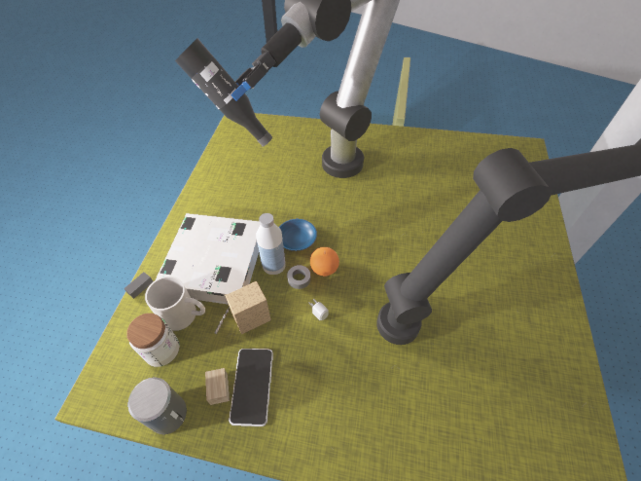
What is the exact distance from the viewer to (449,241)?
620 millimetres

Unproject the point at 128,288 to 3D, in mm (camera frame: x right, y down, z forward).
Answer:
(-454, 115, 883)

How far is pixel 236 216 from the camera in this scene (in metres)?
1.051

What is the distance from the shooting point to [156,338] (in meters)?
0.720

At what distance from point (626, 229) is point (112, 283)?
8.953ft

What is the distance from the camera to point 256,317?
81.9 centimetres

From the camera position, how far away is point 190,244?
93.1cm

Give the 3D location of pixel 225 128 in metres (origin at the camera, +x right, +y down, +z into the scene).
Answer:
(-0.326, -0.379, 1.297)

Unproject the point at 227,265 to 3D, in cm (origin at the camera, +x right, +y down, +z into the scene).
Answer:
(-22.1, 6.0, 89.4)

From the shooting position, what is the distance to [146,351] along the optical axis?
72.4cm

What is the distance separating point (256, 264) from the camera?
954 mm

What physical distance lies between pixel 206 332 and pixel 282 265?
232 millimetres

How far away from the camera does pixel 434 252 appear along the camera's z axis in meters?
0.653

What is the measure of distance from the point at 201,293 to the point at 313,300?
254 millimetres

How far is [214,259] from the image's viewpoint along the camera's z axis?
2.966 ft

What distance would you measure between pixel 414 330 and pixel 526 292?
0.296 m

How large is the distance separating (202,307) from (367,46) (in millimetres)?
696
